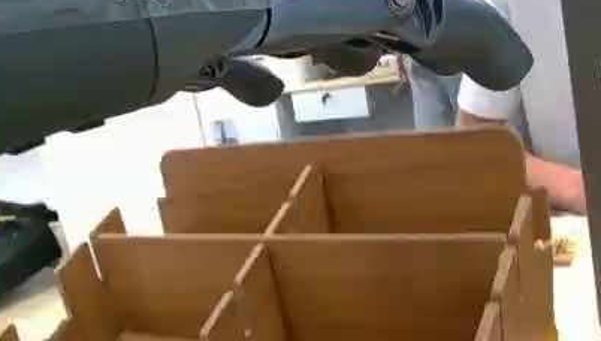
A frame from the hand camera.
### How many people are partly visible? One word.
One

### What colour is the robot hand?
The robot hand is dark grey.

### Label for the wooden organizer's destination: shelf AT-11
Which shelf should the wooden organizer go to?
It should go to shelf AT-11.

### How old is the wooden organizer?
I can't tell its age from the photo.

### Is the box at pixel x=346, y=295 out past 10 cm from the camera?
yep

